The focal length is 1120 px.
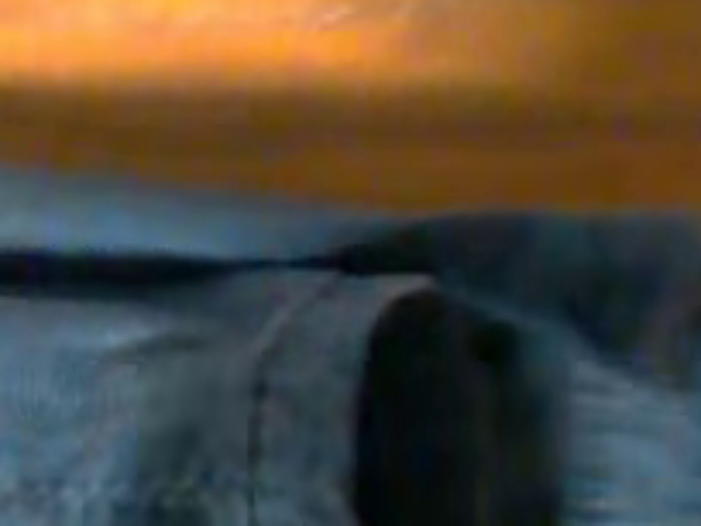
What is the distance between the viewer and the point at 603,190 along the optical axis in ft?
0.474

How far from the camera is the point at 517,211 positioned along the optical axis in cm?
14.7

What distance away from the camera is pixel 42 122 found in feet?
0.539

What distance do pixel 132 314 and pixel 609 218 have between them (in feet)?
0.218

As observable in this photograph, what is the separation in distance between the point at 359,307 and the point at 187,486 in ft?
0.112

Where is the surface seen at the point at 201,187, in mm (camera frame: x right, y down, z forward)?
(-21, -11, 158)

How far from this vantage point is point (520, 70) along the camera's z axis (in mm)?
147

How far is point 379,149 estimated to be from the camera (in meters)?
0.152

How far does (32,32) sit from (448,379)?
0.259 feet

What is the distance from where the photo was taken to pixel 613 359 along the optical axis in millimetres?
143

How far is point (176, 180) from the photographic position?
15.9 cm

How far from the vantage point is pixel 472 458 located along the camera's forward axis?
0.470 ft

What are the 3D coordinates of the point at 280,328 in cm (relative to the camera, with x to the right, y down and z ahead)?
(-0.9, 0.9, 14.8)

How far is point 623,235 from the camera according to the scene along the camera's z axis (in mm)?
143

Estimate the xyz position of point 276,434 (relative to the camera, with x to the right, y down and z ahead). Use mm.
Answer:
(-10, 23, 146)

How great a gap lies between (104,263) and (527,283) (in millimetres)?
60
